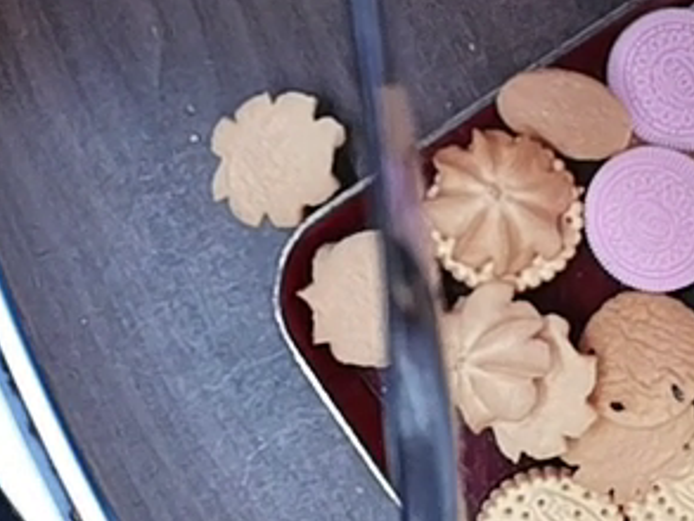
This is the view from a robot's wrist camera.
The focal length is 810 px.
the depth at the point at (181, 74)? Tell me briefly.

The camera is separated from the point at (181, 74) by 270 mm.

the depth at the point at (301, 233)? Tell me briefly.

The camera is separated from the point at (301, 233) by 244 mm.

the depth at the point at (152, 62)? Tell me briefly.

The camera is separated from the point at (152, 62) by 271 mm.

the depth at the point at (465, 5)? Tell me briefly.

The camera is separated from the point at (465, 5) by 252 mm.

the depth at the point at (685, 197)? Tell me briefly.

The camera is separated from the point at (685, 197) by 216 mm.

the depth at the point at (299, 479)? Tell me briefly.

The camera is separated from the point at (299, 479) by 267 mm.

